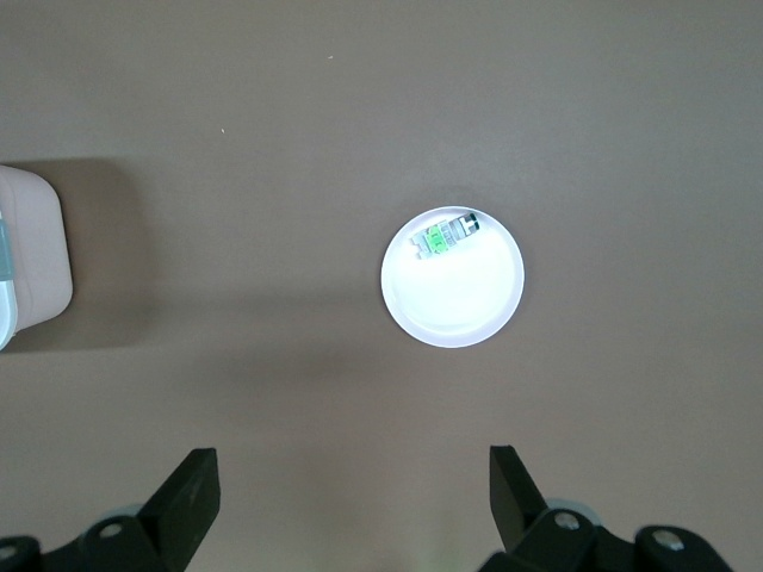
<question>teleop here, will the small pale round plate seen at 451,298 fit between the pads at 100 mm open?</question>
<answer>no</answer>
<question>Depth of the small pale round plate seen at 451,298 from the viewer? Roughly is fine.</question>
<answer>62 cm</answer>
